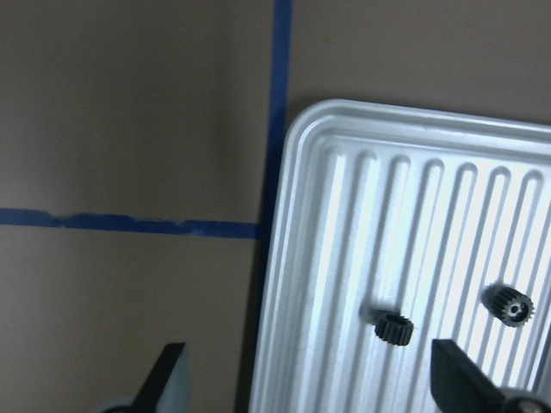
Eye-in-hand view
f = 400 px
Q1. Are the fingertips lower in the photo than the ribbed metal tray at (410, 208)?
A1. yes

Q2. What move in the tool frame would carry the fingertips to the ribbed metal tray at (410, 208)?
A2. right by 0.067 m / up by 0.048 m / forward by 0.084 m

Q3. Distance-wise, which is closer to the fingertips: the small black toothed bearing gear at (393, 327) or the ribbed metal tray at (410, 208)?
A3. the small black toothed bearing gear

